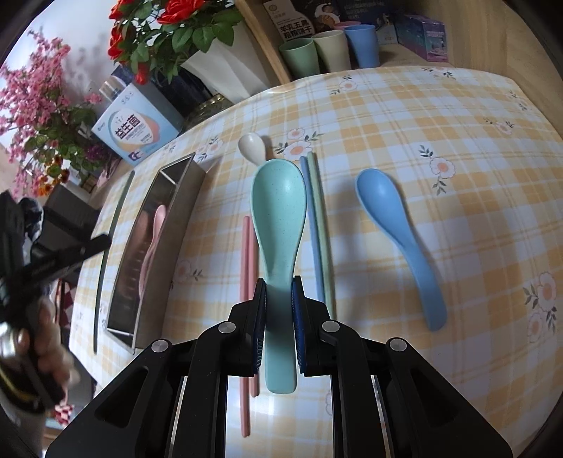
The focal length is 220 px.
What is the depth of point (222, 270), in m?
0.225
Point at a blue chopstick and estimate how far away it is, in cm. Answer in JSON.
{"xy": [311, 215], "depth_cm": 20.6}
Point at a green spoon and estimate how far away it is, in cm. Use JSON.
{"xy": [278, 201], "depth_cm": 14.0}
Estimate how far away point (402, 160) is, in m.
0.196
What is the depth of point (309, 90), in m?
0.318
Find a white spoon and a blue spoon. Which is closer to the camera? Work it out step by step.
White spoon: pixel (251, 145), depth ≈ 28.3 cm
Blue spoon: pixel (378, 194), depth ≈ 17.4 cm
Comparison: 17.4 < 28.3
Closer: blue spoon
